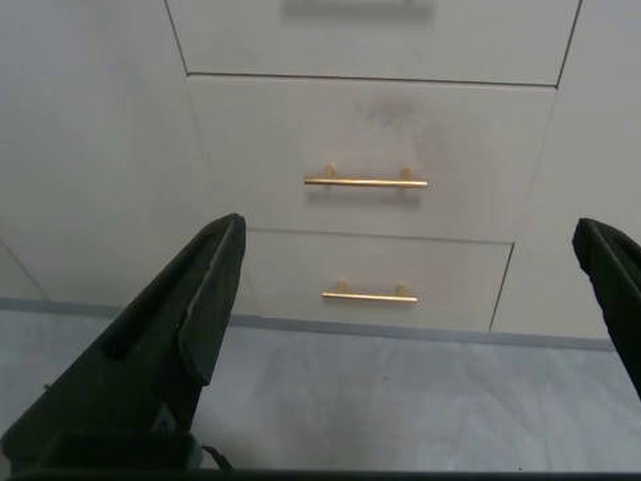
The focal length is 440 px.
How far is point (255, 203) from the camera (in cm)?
57.0
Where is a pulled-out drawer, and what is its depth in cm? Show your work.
Pixel: (446, 273)
Edge pixels: (250, 273), (500, 288)
Size in the image = sqrt((500 - 250)**2 + (288 - 273)**2) = 250 px
Actual size ~ 37.7 cm
Distance = focal length * actual size / size in the image = 440 * 37.7 / 250 = 66.4 cm
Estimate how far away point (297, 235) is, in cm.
60.1
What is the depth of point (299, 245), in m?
0.613
